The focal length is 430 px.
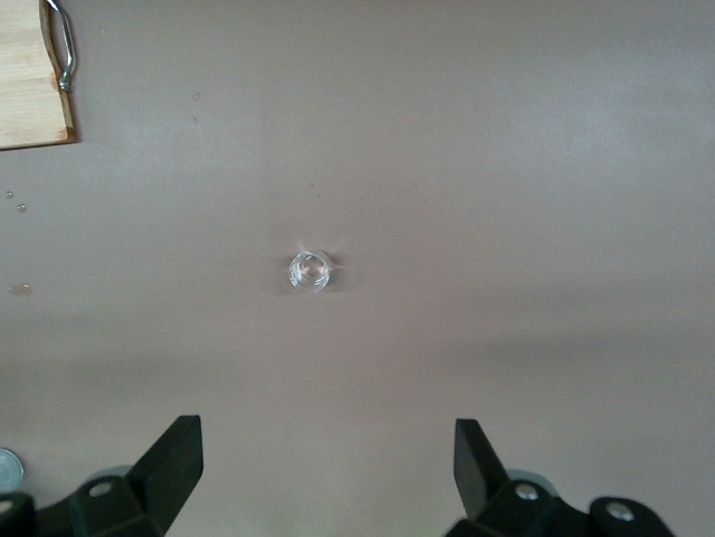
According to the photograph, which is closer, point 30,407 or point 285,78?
point 285,78

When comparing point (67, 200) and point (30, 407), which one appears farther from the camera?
point (30, 407)

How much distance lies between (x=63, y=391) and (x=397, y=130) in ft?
1.922

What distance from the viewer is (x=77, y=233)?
56.9cm

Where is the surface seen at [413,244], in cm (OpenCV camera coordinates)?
(7.0, -3.4, 56.5)

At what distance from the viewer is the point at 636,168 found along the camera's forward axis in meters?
0.544

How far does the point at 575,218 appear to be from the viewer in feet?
1.823

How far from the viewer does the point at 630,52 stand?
521 millimetres

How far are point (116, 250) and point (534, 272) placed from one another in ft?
1.819

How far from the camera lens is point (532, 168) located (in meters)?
0.546

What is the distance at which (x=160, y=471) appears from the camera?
4.63 inches

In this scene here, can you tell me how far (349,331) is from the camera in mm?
586

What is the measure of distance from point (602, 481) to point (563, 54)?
1.918ft

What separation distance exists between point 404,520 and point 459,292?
352 mm

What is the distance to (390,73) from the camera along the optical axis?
1.734 ft

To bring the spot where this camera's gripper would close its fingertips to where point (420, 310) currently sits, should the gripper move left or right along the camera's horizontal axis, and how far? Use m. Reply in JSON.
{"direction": "right", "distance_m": 0.091}

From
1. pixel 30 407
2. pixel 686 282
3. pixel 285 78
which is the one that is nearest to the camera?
pixel 285 78

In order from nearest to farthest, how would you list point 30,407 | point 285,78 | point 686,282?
point 285,78, point 686,282, point 30,407

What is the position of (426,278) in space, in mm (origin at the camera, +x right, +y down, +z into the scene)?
(87, 10, 572)

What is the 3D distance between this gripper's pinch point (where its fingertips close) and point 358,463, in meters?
0.505

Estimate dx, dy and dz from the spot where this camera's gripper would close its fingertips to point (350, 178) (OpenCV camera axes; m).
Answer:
(-0.002, -0.177, 0.387)

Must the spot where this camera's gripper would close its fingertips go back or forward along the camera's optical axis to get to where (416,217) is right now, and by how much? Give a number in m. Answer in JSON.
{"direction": "forward", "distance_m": 0.395}

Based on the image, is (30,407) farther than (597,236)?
Yes

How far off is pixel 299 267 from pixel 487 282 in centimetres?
24.8

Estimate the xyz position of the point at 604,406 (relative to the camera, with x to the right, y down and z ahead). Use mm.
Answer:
(341, 190, 598)

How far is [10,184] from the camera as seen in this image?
1.829 ft

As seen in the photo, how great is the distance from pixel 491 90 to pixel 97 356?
0.632 meters
